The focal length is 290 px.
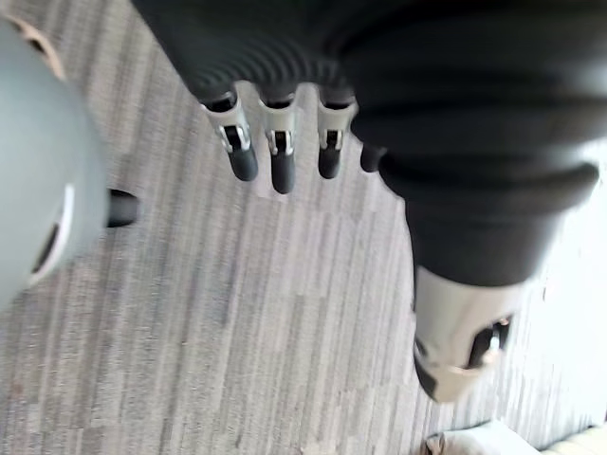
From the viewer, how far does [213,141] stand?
59.3 centimetres

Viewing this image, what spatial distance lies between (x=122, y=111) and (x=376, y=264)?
696mm

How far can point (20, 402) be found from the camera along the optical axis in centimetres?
46.0

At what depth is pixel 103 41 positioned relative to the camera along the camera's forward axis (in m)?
0.49

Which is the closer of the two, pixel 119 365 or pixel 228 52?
pixel 228 52

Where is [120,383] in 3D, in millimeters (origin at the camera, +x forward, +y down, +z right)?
(531, 272, -352)

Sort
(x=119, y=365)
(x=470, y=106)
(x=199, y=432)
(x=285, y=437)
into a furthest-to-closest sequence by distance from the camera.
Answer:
(x=285, y=437)
(x=199, y=432)
(x=119, y=365)
(x=470, y=106)

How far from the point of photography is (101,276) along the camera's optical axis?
510 mm

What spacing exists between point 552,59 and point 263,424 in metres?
0.82

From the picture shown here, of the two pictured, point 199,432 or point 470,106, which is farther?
point 199,432

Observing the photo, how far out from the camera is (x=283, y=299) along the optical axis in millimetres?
697

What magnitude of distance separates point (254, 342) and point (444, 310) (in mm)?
658

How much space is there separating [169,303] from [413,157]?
23.94 inches

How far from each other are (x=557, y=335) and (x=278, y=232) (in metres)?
1.65

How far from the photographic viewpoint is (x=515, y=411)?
4.200 feet

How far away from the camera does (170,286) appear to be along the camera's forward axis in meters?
0.57

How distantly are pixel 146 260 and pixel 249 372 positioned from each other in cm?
33.9

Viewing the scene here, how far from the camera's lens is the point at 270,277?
2.220ft

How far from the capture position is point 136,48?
51.5 centimetres

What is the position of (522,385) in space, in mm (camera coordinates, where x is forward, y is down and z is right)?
(1304, 677, 957)

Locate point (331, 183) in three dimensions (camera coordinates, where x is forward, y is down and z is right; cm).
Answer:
(75.5, -14.0, 5.3)

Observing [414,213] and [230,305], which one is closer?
[414,213]

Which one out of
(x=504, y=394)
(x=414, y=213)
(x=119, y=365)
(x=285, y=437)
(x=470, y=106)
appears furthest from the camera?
(x=504, y=394)
